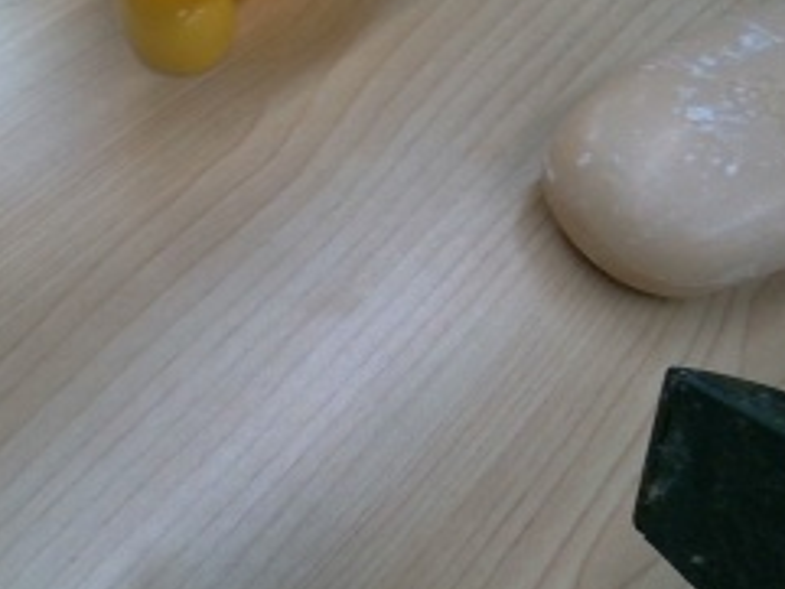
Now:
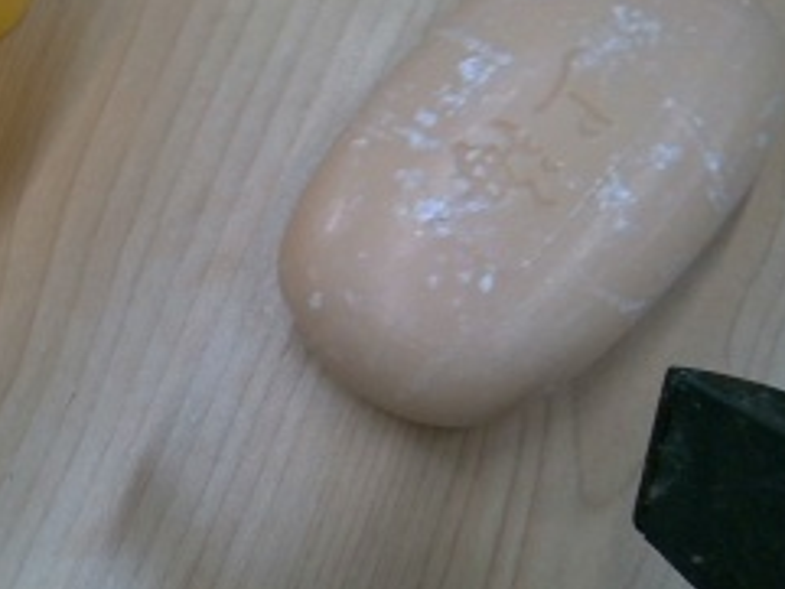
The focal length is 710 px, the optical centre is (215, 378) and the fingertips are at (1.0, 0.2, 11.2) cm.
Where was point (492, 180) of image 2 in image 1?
[752, 108]
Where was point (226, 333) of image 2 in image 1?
[475, 197]
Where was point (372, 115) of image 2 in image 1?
[662, 54]
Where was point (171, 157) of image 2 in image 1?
[462, 72]
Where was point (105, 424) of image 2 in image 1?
[359, 229]
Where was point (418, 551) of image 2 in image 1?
[594, 384]
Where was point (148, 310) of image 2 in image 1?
[416, 164]
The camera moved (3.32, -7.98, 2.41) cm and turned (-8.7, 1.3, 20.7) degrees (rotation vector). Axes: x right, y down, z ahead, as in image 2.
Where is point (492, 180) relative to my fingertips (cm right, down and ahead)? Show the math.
Same point in image 1: (752, 108)
Lens distortion: small
Corrected for the turn = (752, 108) rotated by (8.7, -1.3, -20.7) degrees = (617, -206)
Disparity in y = -206 - 180 = -386 px
Pixels from centre = -206 - 378 = -584 px
Depth = (focal length * move down - pixels from centre * move ahead) / disparity = (710 * (-7.98) - (-584) * 2.41) / (-386) = (-5665.8 - (-1407.44)) / (-386) = -4258.36 / (-386) = 11.0 cm
Right of the camera = (x - centre x) * depth / focal length = (492 - 215) * 11.0 / 710 = 4.3 cm
Down from the camera = (y - centre y) * depth / focal length = (180 - 378) * 11.0 / 710 = -3.1 cm
Offset = (right, down, depth) - fingertips = (4.3, -3.1, 11.0) - (1.0, 0.2, 11.2) = (3.3, -3.3, -0.2) cm
Between the fingers? no
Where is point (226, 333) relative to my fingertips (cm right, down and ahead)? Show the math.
Same point in image 1: (475, 197)
Lens distortion: small
Corrected for the turn = (475, 197) rotated by (8.7, -1.3, -20.7) degrees = (368, -3)
Disparity in y = -3 - 333 = -336 px
Pixels from centre = -3 - 378 = -381 px
Depth = (focal length * move down - pixels from centre * move ahead) / disparity = (710 * (-7.98) - (-381) * 2.41) / (-336) = (-5665.8 - (-918.21)) / (-336) = -4747.59 / (-336) = 14.1 cm
Right of the camera = (x - centre x) * depth / focal length = (226 - 215) * 14.1 / 710 = 0.2 cm
Down from the camera = (y - centre y) * depth / focal length = (333 - 378) * 14.1 / 710 = -0.9 cm
Offset = (right, down, depth) - fingertips = (0.2, -0.9, 14.1) - (1.0, 0.2, 11.2) = (-0.8, -1.1, 2.9) cm
Between the fingers? no
